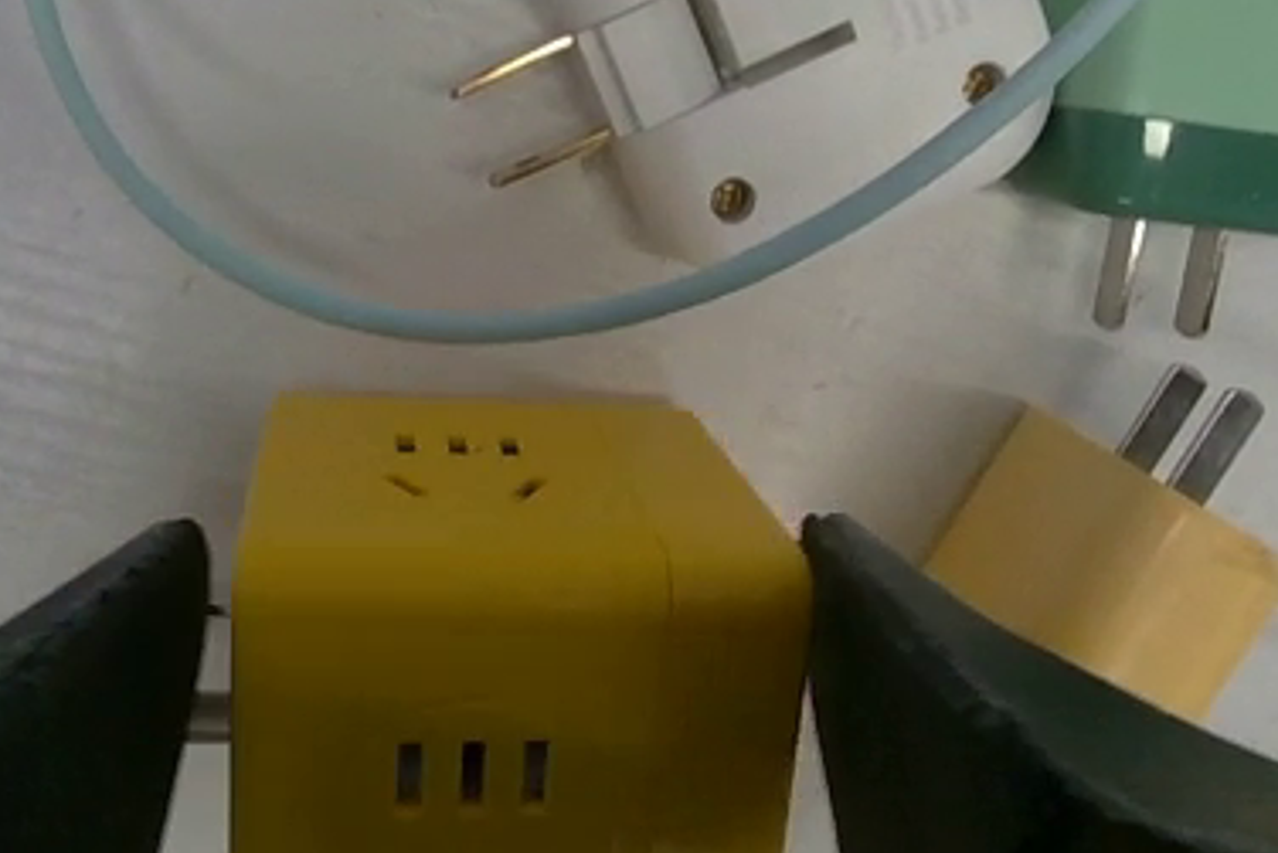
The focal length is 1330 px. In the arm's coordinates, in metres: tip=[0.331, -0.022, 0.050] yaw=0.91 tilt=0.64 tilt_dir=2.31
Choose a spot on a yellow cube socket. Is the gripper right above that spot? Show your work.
Yellow cube socket: at (525, 616)
Spot straight below the gripper: (506, 539)
Error right in the picture ~ -0.001 m
Error up in the picture ~ 0.001 m
Picture right, in the arm's axes = (cos(yaw), sin(yaw)) = (cos(0.91), sin(0.91)) = (0.614, 0.790)
Picture up, in the arm's axes = (-sin(yaw), cos(yaw)) = (-0.790, 0.614)
Move = error right * picture right + error up * picture up = -0.001 * (0.614, 0.790) + 0.001 * (-0.790, 0.614) = (-0.001, 0.000) m
New position = tip + move = (0.331, -0.022) + (-0.001, 0.000) = (0.330, -0.022) m
Distance to move = sqrt((-0.001)**2 + 0.000**2) = 0.001 m
Lined up (within 0.02 m)? 0.001 < 0.02, so yes
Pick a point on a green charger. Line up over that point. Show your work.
Green charger: at (1225, 113)
Spot straight below the gripper: (506, 539)
Error right in the picture ~ 0.090 m
Error up in the picture ~ 0.045 m
Picture right, in the arm's axes = (cos(yaw), sin(yaw)) = (cos(0.91), sin(0.91)) = (0.614, 0.790)
Picture up, in the arm's axes = (-sin(yaw), cos(yaw)) = (-0.790, 0.614)
Move = error right * picture right + error up * picture up = 0.090 * (0.614, 0.790) + 0.045 * (-0.790, 0.614) = (0.020, 0.099) m
New position = tip + move = (0.331, -0.022) + (0.020, 0.099) = (0.351, 0.077) m
Distance to move = sqrt(0.020**2 + 0.099**2) = 0.101 m
Already lined up (within 0.02 m)? 0.101 >= 0.02, so no
